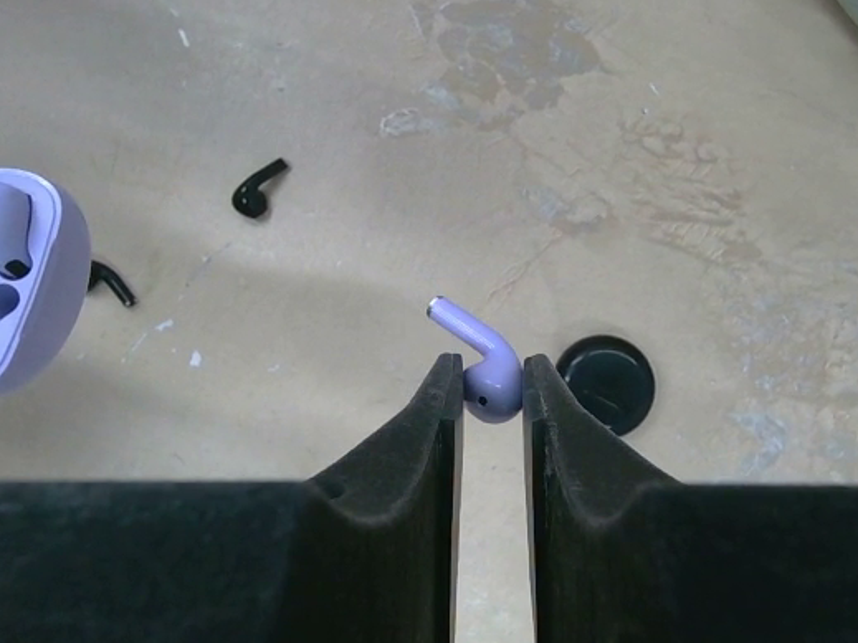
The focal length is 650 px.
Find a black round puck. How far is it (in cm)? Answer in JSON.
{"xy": [609, 374], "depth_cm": 30.2}
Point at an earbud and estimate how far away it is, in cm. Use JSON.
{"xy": [491, 381], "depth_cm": 14.9}
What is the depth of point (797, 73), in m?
0.335
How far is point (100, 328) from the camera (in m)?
0.305
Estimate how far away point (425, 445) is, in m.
0.092
